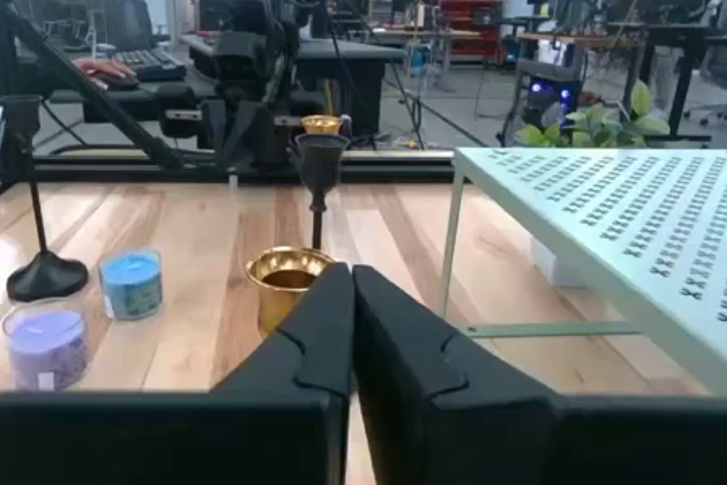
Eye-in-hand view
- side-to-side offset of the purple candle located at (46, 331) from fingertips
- Left 18.1 cm.
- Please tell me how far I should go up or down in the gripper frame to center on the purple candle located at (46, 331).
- Down 15.3 cm.
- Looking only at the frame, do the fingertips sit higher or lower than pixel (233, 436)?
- Higher.
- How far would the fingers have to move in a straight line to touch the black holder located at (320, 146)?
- Approximately 20.0 cm.
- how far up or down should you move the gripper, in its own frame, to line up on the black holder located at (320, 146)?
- Down 2.5 cm.
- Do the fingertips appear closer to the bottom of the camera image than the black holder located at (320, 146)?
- Yes.
